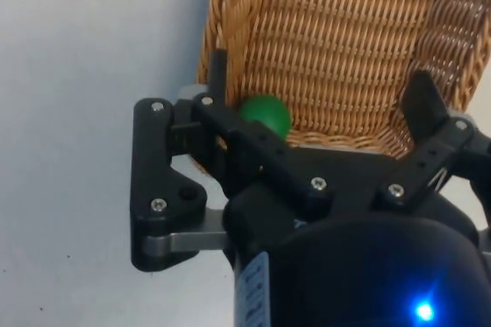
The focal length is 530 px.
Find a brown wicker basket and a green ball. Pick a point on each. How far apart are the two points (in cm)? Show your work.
Brown wicker basket: pixel (325, 16), depth ≈ 39.3 cm
Green ball: pixel (265, 109), depth ≈ 40.2 cm
Difference in the image plane ≈ 8.1 cm
Depth difference = 40.2 − 39.3 = 0.9 cm
Straight-line distance = √(difference in the image plane² + depth difference²) = √(8.1² + 0.9²) = 8.1 cm
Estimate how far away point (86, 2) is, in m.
0.401
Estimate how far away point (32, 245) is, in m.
0.530
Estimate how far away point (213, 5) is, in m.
0.341
